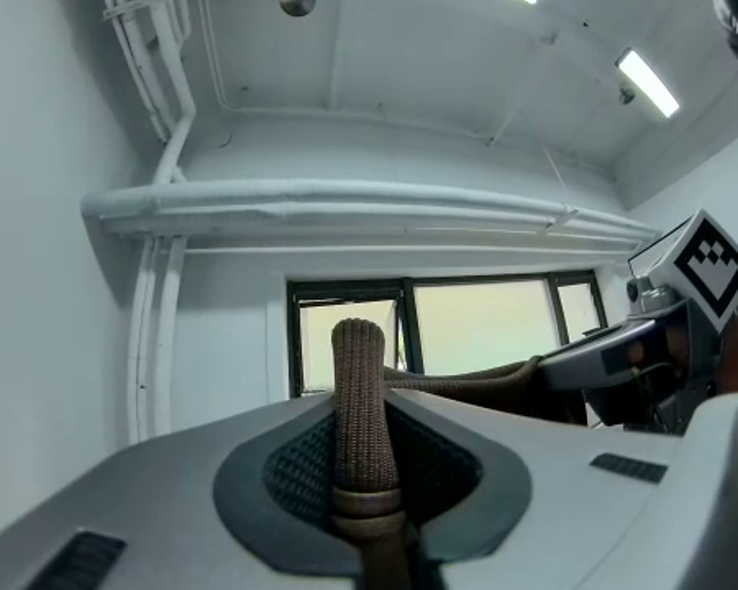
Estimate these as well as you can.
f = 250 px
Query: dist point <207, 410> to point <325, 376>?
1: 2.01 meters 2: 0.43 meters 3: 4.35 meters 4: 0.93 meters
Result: 4
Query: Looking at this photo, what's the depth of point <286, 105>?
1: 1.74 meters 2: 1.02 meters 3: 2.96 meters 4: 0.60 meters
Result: 1
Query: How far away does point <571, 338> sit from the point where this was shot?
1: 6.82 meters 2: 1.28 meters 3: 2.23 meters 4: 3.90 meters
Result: 3
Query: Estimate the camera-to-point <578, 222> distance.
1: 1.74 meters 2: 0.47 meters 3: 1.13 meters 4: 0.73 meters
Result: 1
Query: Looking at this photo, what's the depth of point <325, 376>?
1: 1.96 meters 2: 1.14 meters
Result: 1
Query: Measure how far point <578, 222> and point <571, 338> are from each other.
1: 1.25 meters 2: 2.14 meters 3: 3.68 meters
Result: 1
